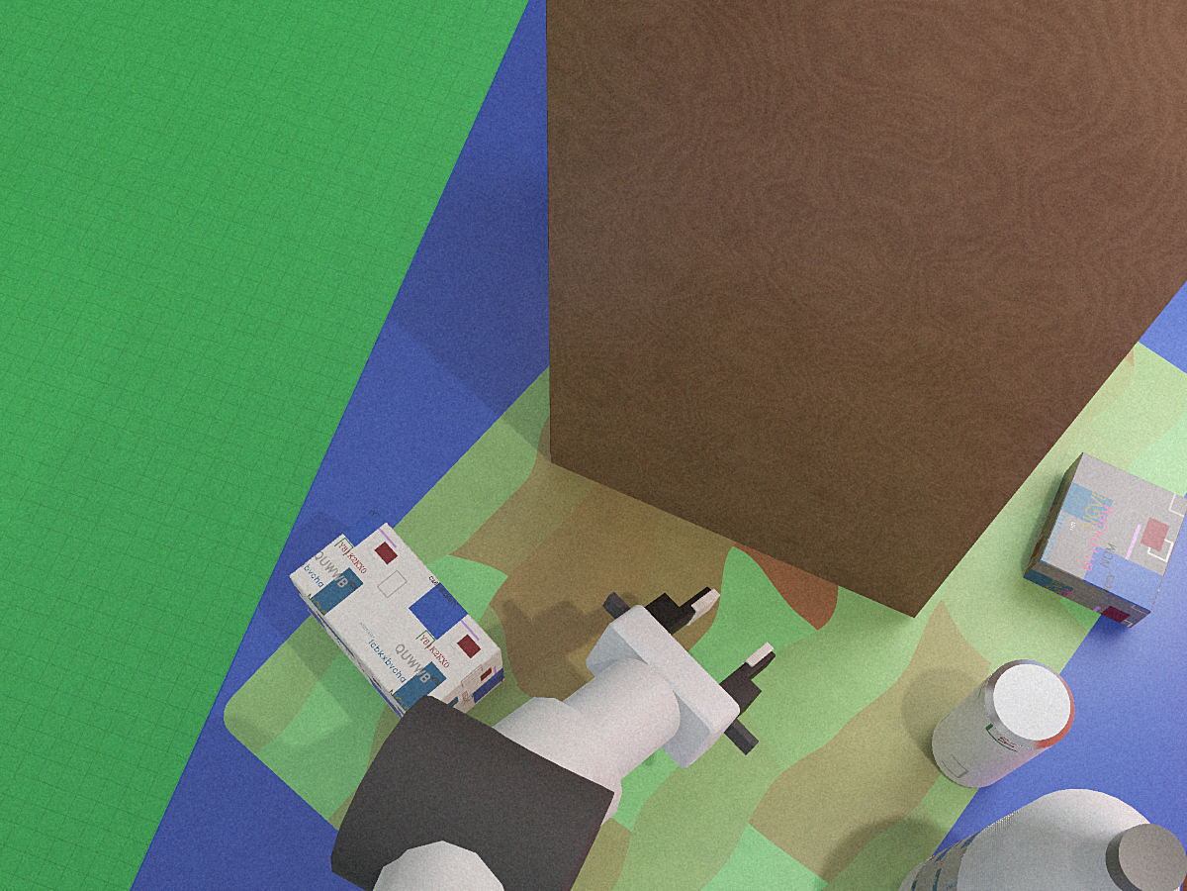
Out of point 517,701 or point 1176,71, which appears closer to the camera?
point 1176,71

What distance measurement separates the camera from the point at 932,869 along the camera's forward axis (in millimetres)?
816

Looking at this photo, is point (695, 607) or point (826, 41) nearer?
point (826, 41)

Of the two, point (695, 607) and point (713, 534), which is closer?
point (695, 607)

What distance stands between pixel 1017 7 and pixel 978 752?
0.517 m

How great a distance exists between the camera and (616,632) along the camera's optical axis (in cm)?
78.0

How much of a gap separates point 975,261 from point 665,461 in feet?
1.166

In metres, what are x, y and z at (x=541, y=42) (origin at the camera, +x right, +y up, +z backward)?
(-0.044, 0.341, -1.166)

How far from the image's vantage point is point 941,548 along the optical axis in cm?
85.4

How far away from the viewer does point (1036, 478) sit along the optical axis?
1.013 meters

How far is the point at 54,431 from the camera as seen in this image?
1.879 meters

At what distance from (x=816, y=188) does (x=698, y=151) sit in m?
0.055

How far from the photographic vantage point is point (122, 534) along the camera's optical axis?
182.1 centimetres

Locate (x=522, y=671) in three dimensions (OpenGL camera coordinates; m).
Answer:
(-0.048, -0.155, -0.944)

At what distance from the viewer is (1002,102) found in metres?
0.509

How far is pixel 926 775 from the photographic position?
36.30 inches

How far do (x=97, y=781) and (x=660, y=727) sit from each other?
45.89 inches
